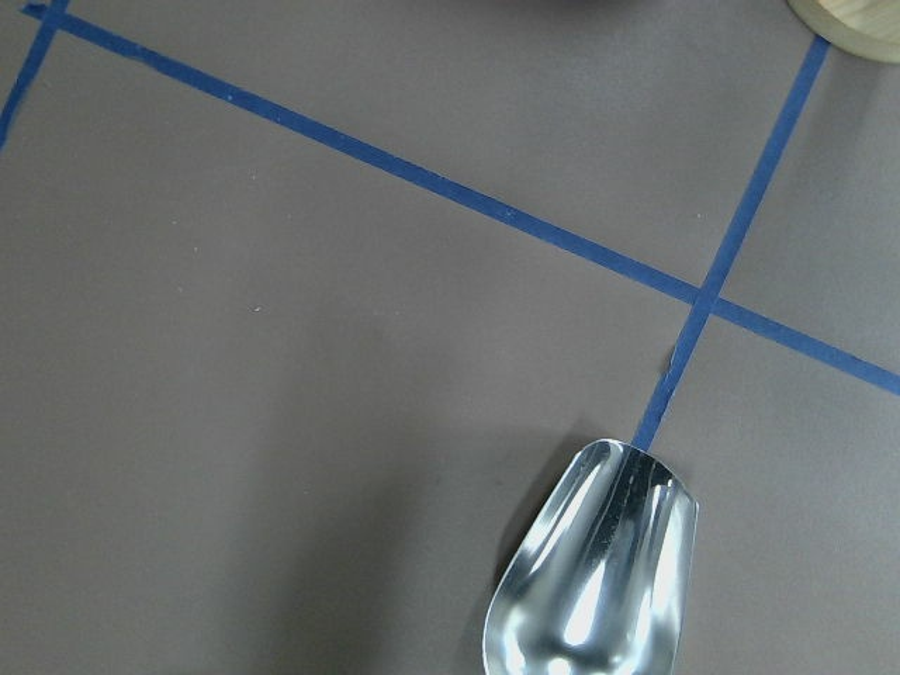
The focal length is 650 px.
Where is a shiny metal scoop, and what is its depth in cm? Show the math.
Pixel: (588, 598)
Edges: (517, 552), (686, 578)
Size in pixels = √((686 - 517)² + (578 - 552)²) = 171 px
Actual size ≈ 9.1 cm
Depth = focal length × actual size / size in pixels = 650 × 9.1 / 171 = 34.6 cm
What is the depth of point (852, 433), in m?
0.356
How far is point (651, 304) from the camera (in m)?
0.358
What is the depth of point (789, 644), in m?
0.356
